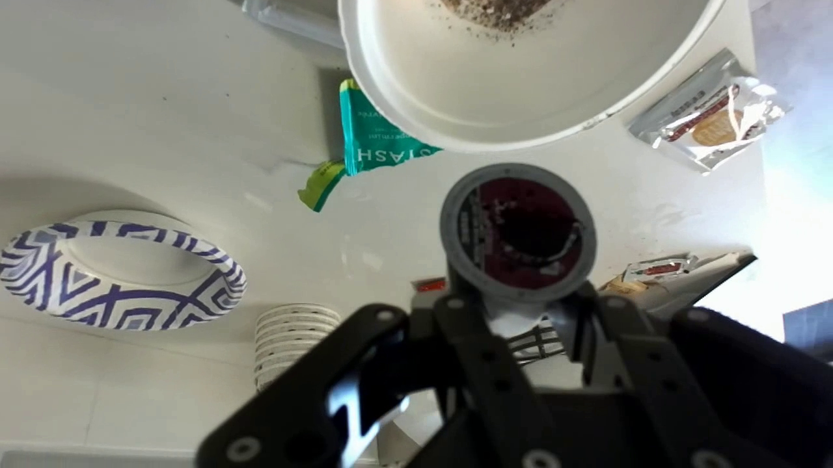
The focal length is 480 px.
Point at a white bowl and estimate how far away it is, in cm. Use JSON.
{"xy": [481, 90], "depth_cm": 25.1}
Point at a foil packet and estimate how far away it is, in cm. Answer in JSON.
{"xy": [655, 270], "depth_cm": 51.2}
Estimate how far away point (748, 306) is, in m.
0.616
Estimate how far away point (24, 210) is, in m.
0.315
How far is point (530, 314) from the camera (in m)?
0.146
